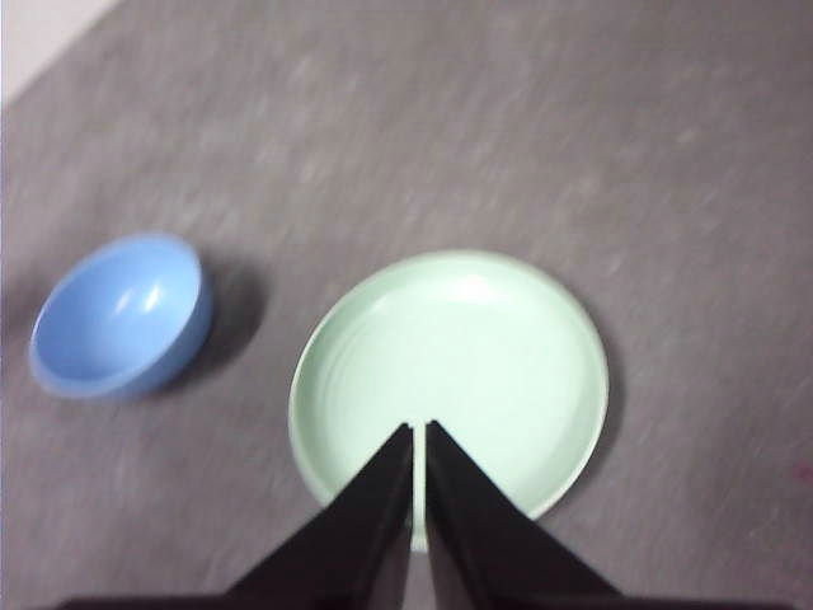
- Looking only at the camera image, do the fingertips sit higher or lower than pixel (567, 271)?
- Lower
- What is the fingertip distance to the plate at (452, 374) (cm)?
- Approximately 26.8 centimetres
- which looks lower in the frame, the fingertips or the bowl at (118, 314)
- The fingertips
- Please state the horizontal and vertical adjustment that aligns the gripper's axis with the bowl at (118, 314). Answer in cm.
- 25.0 centimetres left, then 11.1 centimetres down
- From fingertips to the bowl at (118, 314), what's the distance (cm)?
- Approximately 43.9 centimetres
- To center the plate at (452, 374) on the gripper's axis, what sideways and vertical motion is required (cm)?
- 2.4 centimetres right, then 11.4 centimetres down
